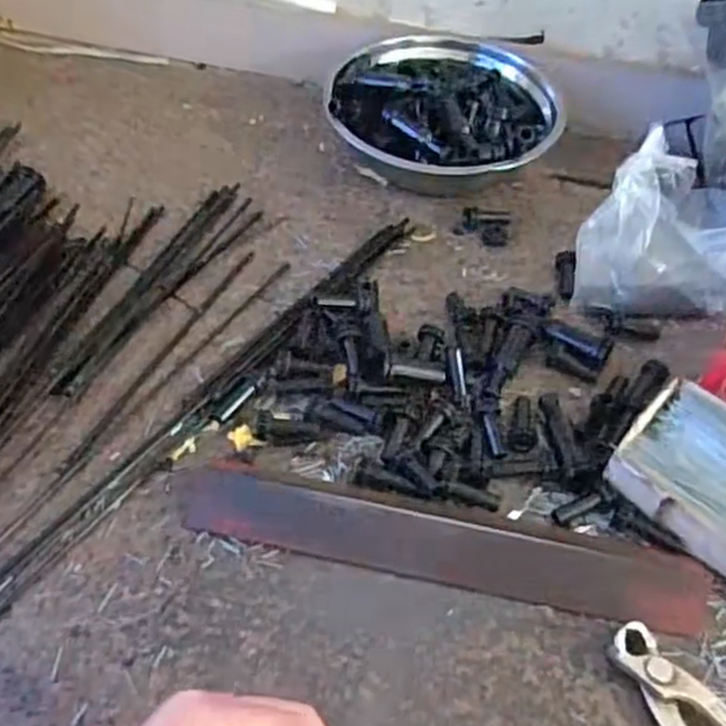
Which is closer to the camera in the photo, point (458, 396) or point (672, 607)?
point (672, 607)

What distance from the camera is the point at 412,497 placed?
447 millimetres

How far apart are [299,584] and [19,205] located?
38.4 cm

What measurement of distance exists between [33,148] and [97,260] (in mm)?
163

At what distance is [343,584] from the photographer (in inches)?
16.93

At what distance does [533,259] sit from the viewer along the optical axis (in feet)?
1.99

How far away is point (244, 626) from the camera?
41.5 centimetres

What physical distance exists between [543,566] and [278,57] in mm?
580

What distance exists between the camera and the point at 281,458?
481 mm

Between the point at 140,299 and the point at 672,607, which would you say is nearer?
the point at 672,607

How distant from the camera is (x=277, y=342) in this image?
0.53 metres

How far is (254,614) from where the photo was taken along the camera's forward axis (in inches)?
16.52

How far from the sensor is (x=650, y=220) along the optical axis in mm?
565

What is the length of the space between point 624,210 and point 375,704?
1.260 feet

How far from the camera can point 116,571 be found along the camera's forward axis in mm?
431

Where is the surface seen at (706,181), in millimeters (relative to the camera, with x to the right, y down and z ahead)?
(292, -155, 650)

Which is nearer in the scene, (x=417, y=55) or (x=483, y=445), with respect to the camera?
(x=483, y=445)

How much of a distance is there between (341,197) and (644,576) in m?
0.38

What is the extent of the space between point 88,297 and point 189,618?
252mm

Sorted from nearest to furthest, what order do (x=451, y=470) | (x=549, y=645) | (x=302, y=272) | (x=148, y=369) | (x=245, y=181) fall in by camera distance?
1. (x=549, y=645)
2. (x=451, y=470)
3. (x=148, y=369)
4. (x=302, y=272)
5. (x=245, y=181)

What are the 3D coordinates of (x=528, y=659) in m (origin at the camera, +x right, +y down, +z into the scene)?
(0.087, 0.156, 0.409)

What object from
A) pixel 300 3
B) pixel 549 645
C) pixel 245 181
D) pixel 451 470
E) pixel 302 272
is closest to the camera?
pixel 549 645

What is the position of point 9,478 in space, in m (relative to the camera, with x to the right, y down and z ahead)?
(-0.208, 0.068, 0.464)
